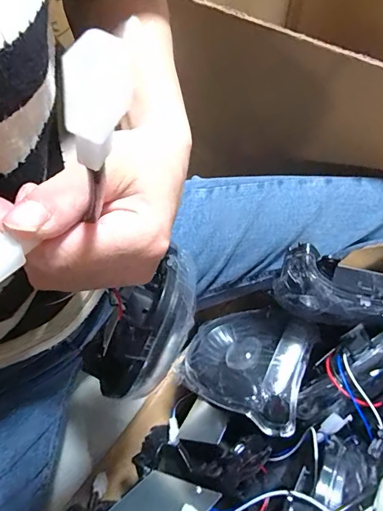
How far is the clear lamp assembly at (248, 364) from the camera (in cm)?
40.8
